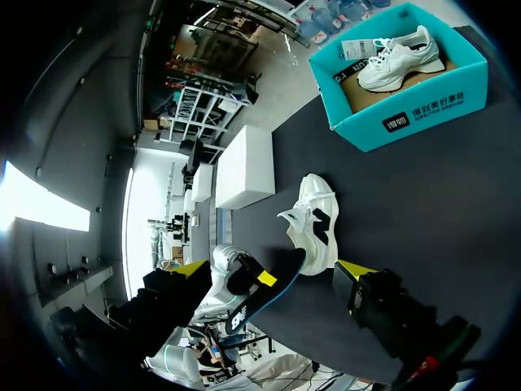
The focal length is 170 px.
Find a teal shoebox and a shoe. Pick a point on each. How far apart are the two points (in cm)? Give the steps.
Teal shoebox: at (391, 117), depth ≈ 24.2 cm
Shoe: at (312, 217), depth ≈ 42.5 cm
Gap in the image plane ≈ 24.1 cm
Depth gap = 42.5 − 24.2 = 18.3 cm
Distance = √(gap in the image plane² + depth gap²) = √(24.1² + 18.3²) = 30.3 cm
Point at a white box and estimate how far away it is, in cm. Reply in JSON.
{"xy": [245, 166], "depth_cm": 64.2}
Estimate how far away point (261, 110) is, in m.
2.607
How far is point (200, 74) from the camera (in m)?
2.322
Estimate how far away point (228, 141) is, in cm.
373.5
